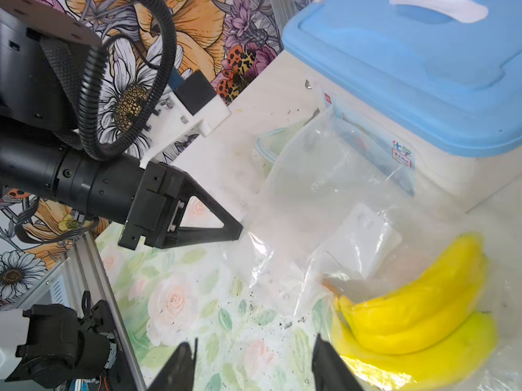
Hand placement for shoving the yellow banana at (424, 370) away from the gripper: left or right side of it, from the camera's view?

left

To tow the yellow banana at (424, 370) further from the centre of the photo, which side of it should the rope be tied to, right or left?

right

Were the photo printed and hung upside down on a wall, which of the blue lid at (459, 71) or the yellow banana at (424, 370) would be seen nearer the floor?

the blue lid

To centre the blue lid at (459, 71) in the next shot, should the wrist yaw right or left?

right

